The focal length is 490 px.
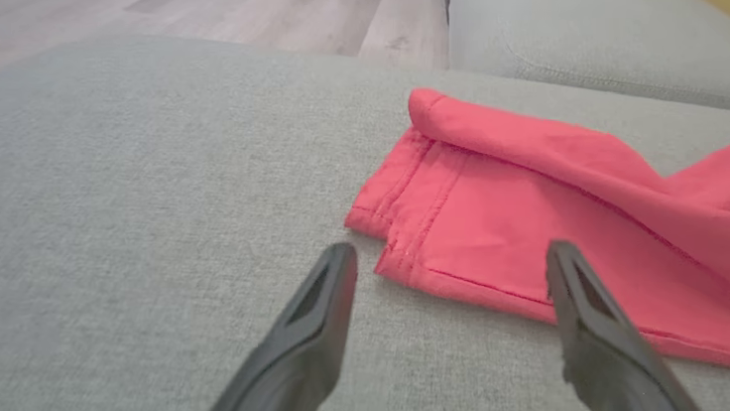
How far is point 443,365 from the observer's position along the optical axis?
18.6 cm

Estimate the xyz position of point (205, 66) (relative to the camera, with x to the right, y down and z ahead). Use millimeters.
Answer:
(-121, -108, 403)

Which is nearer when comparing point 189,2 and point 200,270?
point 200,270

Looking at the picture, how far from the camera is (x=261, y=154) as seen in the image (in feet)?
0.955

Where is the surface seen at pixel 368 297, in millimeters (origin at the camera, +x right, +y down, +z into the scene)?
(2, 40, 210)

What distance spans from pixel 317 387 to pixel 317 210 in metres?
0.173

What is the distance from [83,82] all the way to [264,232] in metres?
0.218

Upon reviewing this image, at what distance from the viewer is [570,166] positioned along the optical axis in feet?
0.712

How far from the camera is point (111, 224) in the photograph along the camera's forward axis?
24.4 cm

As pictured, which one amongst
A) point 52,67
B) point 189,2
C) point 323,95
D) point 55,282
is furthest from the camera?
point 189,2

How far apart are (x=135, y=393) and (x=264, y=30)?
1.504 m

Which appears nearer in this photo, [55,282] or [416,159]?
[55,282]

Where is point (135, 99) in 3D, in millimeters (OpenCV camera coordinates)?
(-148, -69, 345)

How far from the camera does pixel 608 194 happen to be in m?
0.207

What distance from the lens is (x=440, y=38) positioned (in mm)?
1627

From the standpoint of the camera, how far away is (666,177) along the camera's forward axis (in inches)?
11.17

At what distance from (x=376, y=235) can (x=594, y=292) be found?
15.2 cm

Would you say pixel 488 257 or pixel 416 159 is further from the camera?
pixel 416 159

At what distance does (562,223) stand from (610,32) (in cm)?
55.1

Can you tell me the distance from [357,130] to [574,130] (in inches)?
5.40

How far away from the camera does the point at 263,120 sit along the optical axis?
1.060 feet

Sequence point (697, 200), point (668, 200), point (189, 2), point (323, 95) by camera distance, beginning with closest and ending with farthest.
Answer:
point (668, 200) < point (697, 200) < point (323, 95) < point (189, 2)

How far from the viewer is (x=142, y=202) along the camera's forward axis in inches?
10.11
